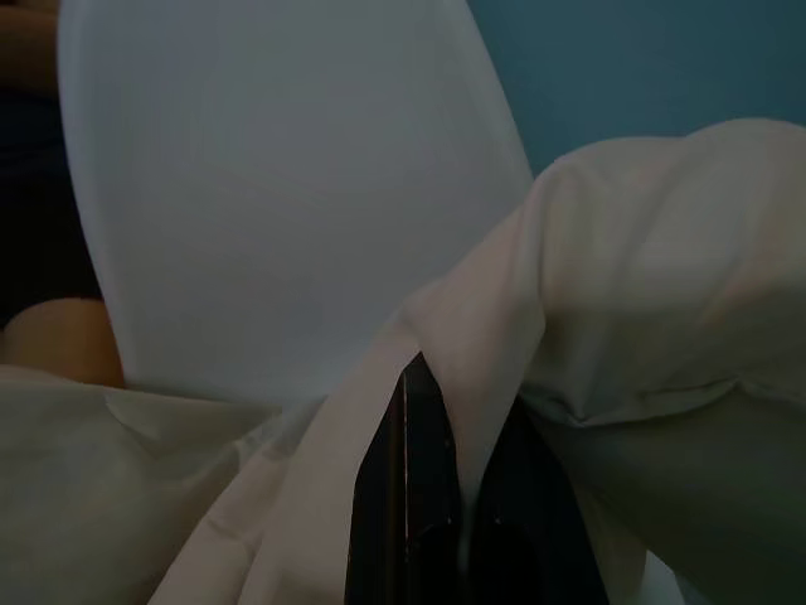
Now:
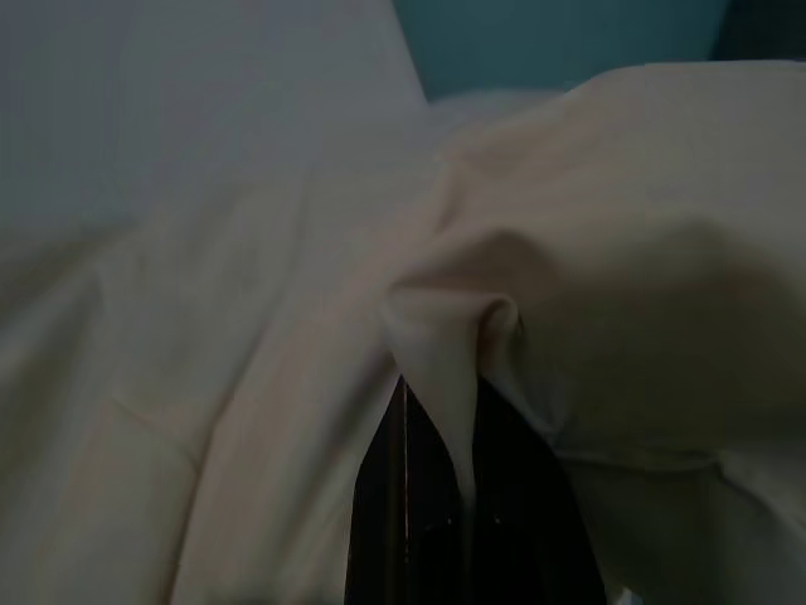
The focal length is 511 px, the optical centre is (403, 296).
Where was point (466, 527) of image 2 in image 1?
on the gripper
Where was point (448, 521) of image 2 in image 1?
on the gripper
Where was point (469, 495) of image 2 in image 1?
on the gripper
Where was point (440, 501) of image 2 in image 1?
on the gripper
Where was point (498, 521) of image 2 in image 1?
on the gripper
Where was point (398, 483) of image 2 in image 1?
on the gripper
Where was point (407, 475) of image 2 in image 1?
on the gripper
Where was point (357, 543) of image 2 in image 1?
on the gripper
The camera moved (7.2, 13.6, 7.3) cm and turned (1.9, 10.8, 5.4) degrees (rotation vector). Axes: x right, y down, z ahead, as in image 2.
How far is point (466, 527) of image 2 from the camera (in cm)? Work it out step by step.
Match in image 1: it moves with the camera, so can't triangulate
Depth: about 6.7 cm
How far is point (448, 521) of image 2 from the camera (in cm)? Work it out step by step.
Match in image 1: it moves with the camera, so can't triangulate
Depth: about 6.6 cm
